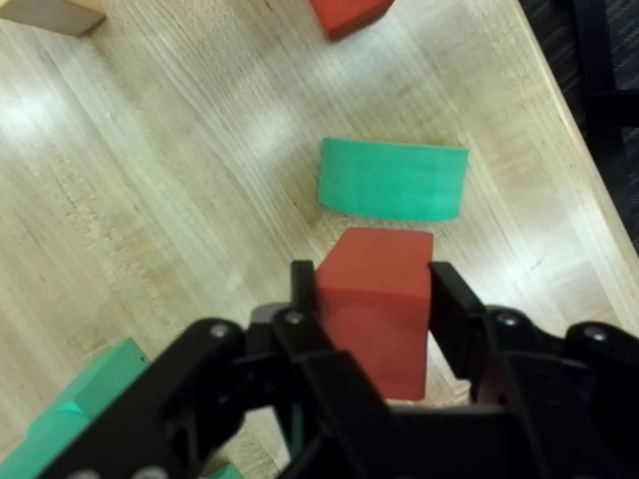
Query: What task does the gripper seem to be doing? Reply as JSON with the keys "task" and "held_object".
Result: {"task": "picking up or placing toy blocks", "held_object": "red block"}
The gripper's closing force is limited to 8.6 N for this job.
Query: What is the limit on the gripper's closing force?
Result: The closing force is limited to 8.6 N.
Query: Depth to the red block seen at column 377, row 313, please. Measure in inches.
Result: ~6.1 inches.
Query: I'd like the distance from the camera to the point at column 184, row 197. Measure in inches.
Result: ~11.7 inches.
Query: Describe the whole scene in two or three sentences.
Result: A black two-fingered gripper holds a red block above a light wooden table. A green block lies just beyond it, and more green, red and natural wood pieces sit around the edges of the view. A dark area is visible past the edge of the table.
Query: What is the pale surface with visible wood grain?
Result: It is a wooden tabletop.
